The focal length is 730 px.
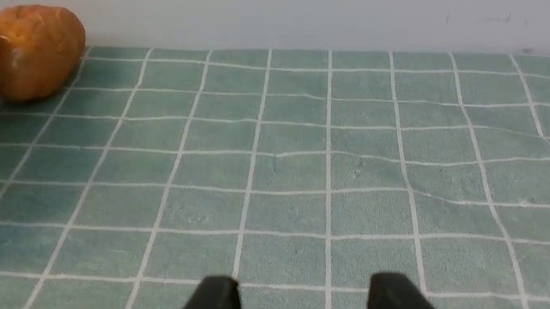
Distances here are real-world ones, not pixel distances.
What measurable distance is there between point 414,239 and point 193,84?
0.769 ft

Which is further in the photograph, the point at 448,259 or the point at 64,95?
the point at 64,95

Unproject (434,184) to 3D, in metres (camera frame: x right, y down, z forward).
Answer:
(0.097, 0.018, 0.444)

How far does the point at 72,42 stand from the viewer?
1.761 ft

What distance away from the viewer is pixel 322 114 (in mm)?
517

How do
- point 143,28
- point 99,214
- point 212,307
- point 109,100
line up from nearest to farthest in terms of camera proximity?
point 212,307 < point 99,214 < point 109,100 < point 143,28

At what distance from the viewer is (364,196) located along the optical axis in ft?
1.427

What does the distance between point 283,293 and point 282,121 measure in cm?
17.0

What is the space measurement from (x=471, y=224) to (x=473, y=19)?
0.754 feet

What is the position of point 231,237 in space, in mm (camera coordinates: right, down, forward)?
(-24, 46, 407)

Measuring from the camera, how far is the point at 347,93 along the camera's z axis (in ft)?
1.779

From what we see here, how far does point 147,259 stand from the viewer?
1.295ft

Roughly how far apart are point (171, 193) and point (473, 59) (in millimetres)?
282

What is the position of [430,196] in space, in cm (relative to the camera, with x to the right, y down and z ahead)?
(9.2, 2.5, 43.4)

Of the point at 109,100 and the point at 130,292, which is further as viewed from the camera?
the point at 109,100

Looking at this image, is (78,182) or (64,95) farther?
(64,95)

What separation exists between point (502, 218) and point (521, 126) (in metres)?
0.110

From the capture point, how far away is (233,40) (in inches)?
23.80

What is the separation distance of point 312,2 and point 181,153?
180 mm

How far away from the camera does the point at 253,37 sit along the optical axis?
60.2cm

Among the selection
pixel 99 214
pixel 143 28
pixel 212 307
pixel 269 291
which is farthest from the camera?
pixel 143 28

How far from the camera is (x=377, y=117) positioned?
20.24 inches

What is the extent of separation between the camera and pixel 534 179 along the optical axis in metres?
0.445
